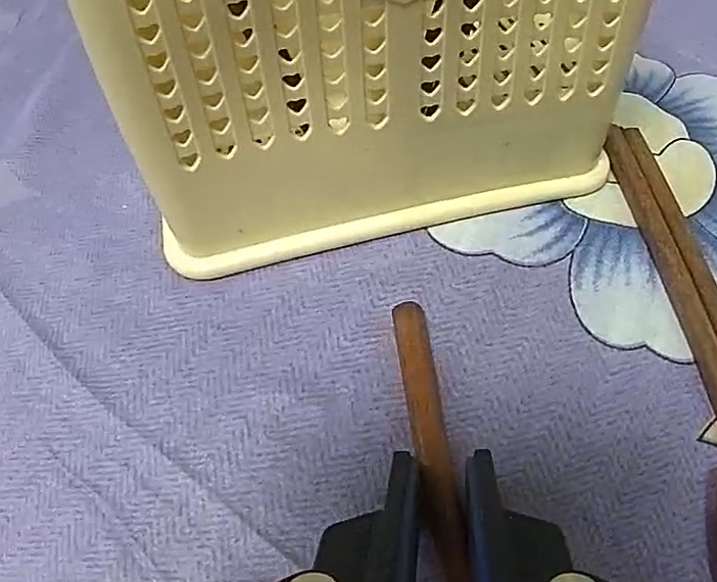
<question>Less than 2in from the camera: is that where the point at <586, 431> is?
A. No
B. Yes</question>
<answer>A</answer>
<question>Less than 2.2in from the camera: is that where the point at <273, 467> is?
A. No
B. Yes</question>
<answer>A</answer>
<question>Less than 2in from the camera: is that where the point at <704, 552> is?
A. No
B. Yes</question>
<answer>A</answer>
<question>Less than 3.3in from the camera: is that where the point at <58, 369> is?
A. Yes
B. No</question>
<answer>B</answer>
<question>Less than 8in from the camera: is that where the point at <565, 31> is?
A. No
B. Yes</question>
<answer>B</answer>
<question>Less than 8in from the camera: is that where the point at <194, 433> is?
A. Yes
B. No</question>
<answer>A</answer>
